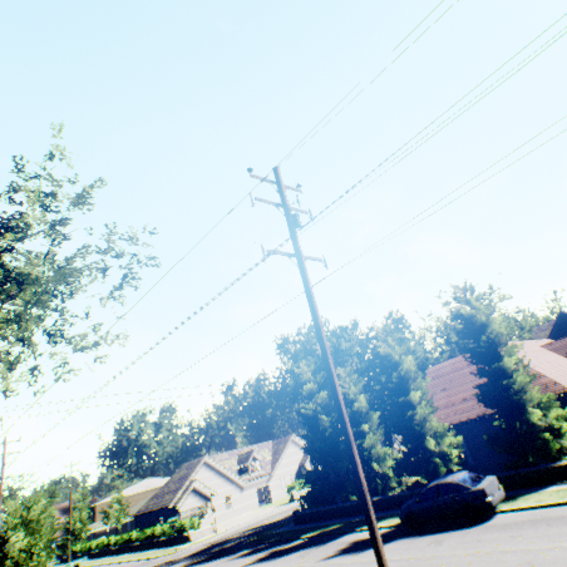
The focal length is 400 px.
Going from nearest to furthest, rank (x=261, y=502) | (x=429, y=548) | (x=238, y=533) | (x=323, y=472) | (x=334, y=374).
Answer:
(x=334, y=374), (x=429, y=548), (x=323, y=472), (x=238, y=533), (x=261, y=502)

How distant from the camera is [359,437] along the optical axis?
2868cm

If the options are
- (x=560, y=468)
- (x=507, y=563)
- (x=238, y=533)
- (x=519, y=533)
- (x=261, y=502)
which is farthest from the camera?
(x=261, y=502)

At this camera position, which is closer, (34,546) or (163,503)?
(34,546)

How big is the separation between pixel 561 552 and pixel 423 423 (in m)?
14.3

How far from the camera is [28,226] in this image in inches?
725

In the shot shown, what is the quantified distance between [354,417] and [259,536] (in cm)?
1136

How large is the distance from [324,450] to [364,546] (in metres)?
12.0

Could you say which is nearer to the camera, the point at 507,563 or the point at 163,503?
the point at 507,563

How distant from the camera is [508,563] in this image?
1177cm

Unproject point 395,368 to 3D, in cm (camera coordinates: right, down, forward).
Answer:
(761, 552, 2669)

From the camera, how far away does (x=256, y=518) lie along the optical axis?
1734 inches

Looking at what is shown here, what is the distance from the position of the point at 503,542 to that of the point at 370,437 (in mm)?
14817

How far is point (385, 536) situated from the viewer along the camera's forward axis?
19.6 m

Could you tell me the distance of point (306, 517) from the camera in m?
30.4

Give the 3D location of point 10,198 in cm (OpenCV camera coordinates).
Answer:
(-1324, -429, 2094)

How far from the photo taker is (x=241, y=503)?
56.9 meters

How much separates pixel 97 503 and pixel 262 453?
43.4 meters

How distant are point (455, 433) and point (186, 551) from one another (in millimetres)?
24992

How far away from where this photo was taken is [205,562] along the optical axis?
93.5ft

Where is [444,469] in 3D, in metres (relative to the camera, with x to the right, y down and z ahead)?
(9.14, 10.27, 22.78)

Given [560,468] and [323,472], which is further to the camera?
[323,472]

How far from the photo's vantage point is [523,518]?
601 inches
